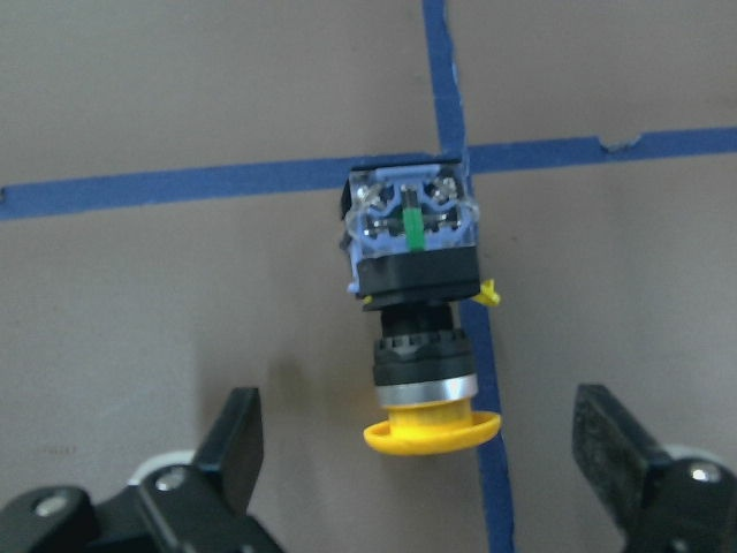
**Question:** Give me the range from the camera to the spot at x=384, y=209.
**Answer:** About 14.5cm.

**Question:** How far from the spot at x=659, y=156 is the spot at x=488, y=129?
**Answer:** About 6.4cm.

**Question:** Estimate how far the spot at x=466, y=20 lies from the spot at x=473, y=320 in the physical scene.
**Answer:** About 10.3cm.

**Question:** What's the length of the vector from the spot at x=384, y=209 to the spot at x=261, y=88?
**Answer:** About 6.2cm.

**Question:** How far away does the spot at x=466, y=20 sit from the point where this was shot?
**Answer:** About 18.4cm.

**Question:** Estimate how far from the lens the spot at x=473, y=320 is.
**Answer:** About 17.5cm.

